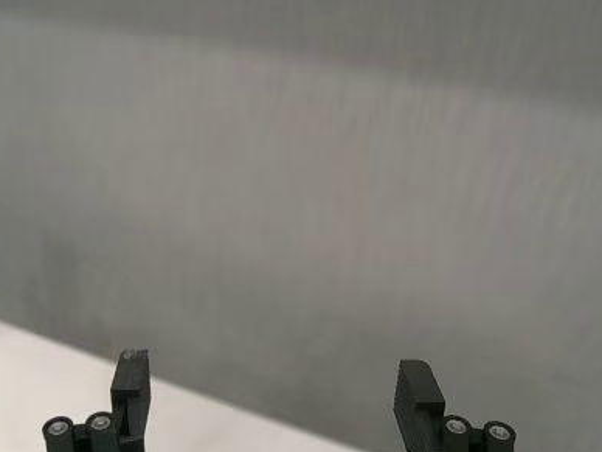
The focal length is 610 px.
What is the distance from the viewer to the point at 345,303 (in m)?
0.574

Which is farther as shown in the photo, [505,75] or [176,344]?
[176,344]

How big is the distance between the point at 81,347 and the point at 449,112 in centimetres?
56.6

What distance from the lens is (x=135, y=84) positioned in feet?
1.842

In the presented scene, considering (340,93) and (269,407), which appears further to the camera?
(269,407)

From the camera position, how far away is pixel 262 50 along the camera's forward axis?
1.619 feet

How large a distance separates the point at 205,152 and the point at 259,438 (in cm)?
25.4

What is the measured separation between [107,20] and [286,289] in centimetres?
30.2

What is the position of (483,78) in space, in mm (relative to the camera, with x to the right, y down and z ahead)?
(125, -102, 436)

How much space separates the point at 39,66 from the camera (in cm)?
60.2

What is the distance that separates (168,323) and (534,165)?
1.391ft

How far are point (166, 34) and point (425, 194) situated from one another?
259 mm

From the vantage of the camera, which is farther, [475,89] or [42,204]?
[42,204]

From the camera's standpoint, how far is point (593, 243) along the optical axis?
0.456 m

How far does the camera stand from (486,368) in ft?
1.780

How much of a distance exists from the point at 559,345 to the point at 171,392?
0.320 metres

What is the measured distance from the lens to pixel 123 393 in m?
0.158

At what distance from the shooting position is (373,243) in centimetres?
53.2

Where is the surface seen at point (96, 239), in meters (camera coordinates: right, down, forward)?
(-0.233, 0.016, 0.678)

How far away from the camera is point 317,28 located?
46.6 cm

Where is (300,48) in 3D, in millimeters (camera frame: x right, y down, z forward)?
(-1, -139, 480)
